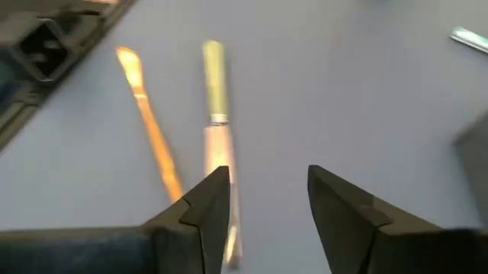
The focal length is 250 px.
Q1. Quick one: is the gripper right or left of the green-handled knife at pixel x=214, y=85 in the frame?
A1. right

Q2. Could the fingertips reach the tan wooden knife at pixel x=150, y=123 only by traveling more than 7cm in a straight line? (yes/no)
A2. yes

